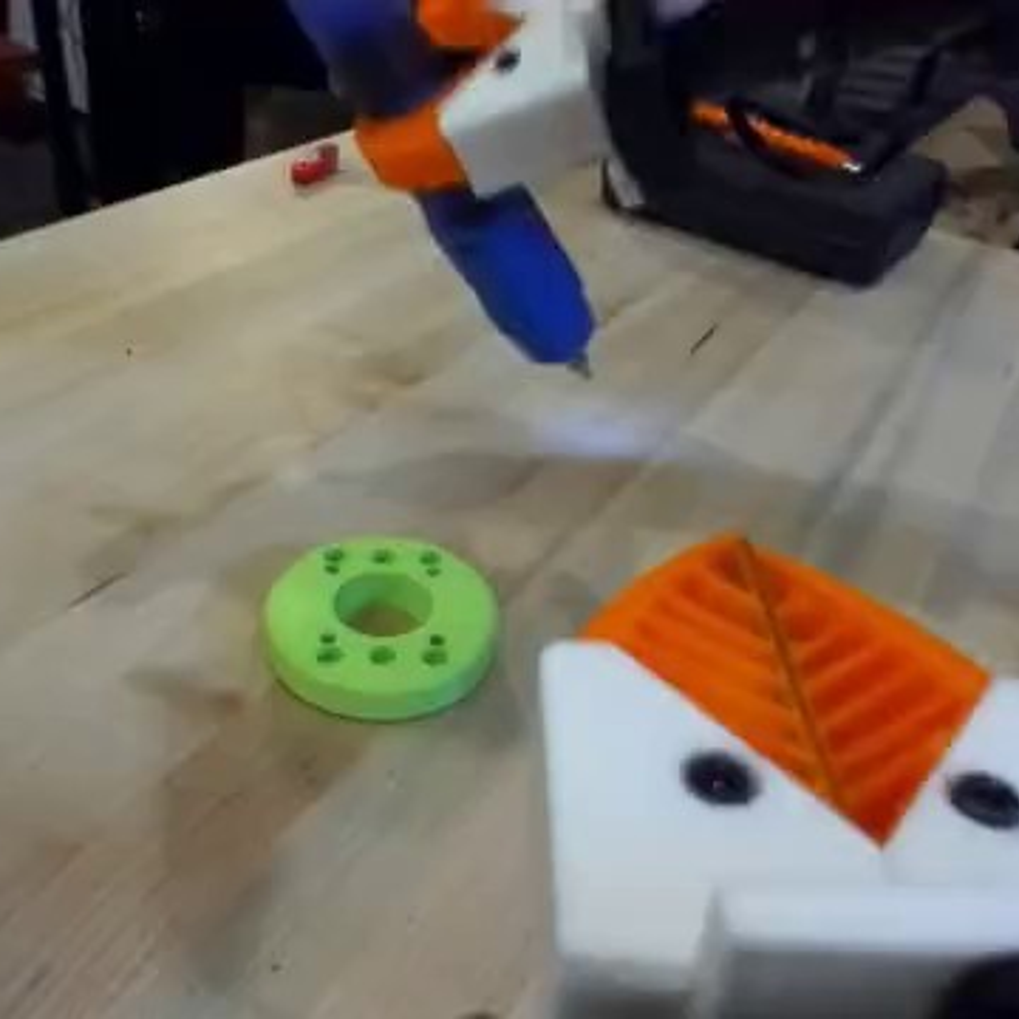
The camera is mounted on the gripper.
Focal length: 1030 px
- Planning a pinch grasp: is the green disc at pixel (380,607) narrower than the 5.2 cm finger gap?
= no
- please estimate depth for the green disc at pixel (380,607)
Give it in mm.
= 420
